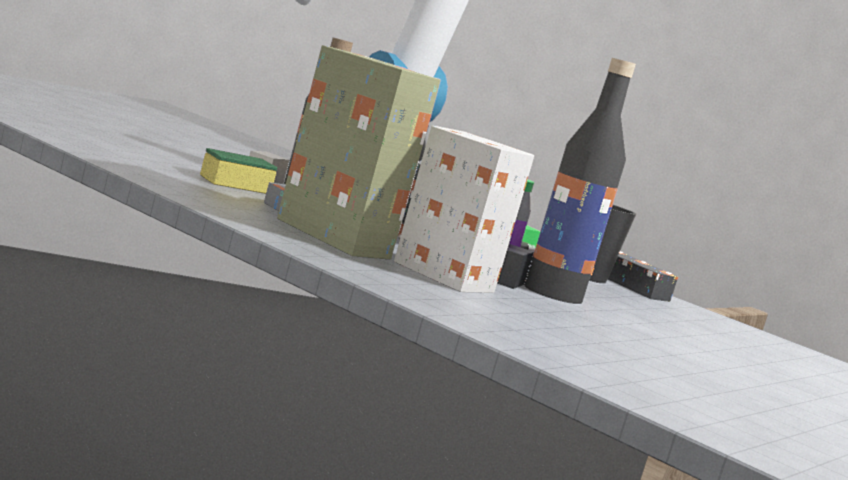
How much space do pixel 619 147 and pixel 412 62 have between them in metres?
0.57

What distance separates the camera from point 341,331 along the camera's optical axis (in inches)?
163.41

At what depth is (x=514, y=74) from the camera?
462.9 cm

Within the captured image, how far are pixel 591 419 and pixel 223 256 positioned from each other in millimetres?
3449

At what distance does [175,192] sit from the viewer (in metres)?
1.43

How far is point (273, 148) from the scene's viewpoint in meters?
2.13

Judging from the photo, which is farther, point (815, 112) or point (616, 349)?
point (815, 112)

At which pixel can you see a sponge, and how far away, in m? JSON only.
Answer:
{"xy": [237, 171], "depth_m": 1.574}

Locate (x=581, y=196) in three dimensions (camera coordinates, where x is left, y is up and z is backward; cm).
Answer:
(-19.1, 5.3, -140.4)

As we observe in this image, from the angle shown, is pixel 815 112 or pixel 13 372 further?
pixel 815 112

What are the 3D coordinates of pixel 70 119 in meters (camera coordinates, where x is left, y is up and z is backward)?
(0.546, 0.186, -1.791)

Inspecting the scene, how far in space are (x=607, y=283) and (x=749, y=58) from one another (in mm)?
3675

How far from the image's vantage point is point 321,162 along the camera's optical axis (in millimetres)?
1392

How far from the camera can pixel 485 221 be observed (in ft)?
4.28

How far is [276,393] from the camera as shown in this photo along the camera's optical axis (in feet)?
10.81

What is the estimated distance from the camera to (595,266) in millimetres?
1632

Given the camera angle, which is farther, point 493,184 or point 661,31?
point 661,31

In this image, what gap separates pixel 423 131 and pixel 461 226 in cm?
12.7
